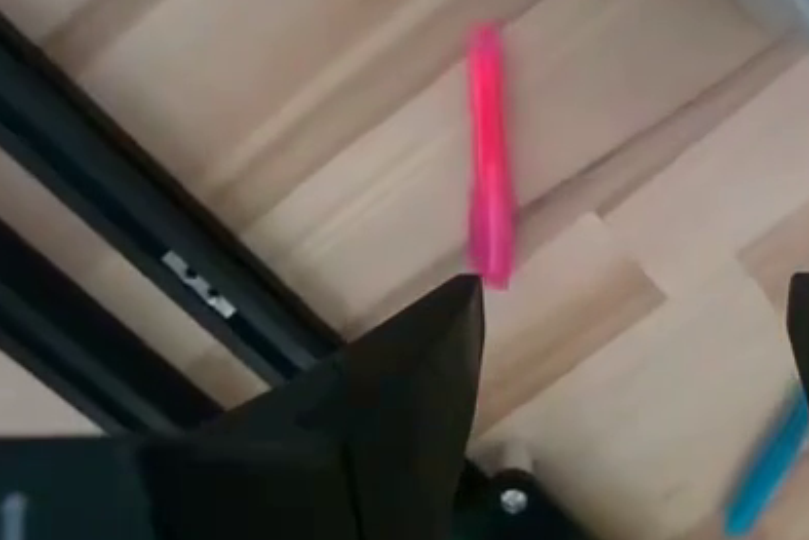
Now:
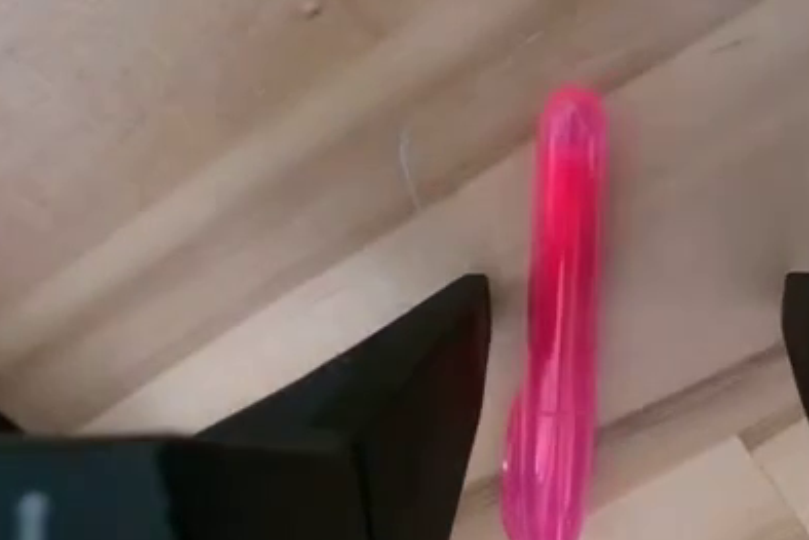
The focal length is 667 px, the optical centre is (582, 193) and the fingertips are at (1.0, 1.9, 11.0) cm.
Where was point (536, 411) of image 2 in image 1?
[484, 192]
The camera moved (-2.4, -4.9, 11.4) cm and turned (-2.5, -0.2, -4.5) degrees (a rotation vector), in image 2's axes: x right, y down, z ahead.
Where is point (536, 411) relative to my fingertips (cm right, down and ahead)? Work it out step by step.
In image 1: (484, 192)
Lens distortion: small
Corrected for the turn = (484, 192) rotated by (2.5, 0.2, 4.5) degrees = (488, 155)
Parallax in y = 155 − 411 = -256 px
Pixels from centre = 155 − 193 = -38 px
Depth = (focal length × move down − pixels from centre × move ahead) / parallax = (667 × (-4.9) − (-38) × 11.4) / (-256) = (-3268.3 − (-433.2)) / (-256) = -2835.1 / (-256) = 11.1 cm
Right of the camera = (x − centre x) × depth / focal length = (536 − 582) × 11.1 / 667 = -0.8 cm
Down from the camera = (y − centre y) × depth / focal length = (411 − 193) × 11.1 / 667 = 3.6 cm
From the fingertips = (right, down, depth) − fingertips = (-0.8, 3.6, 11.1) − (1.0, 1.9, 11.0) = (-1.8, 1.7, 0.1) cm
Between the fingers? maybe
